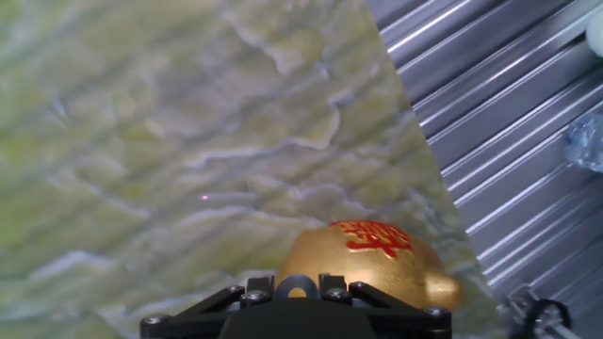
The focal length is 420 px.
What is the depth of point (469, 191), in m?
0.446
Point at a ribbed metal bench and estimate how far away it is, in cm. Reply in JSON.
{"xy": [509, 122], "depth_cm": 43.8}
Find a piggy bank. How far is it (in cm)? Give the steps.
Pixel: (367, 264)
Edges: (292, 247), (444, 272)
Apparent size = sqrt((444 - 292)**2 + (272 - 247)**2) = 154 px
Physical size ~ 12.3 cm
Depth = focal length * physical size / apparent size = 420 * 12.3 / 154 = 33.5 cm
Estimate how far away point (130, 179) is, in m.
0.346
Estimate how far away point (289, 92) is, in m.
0.365
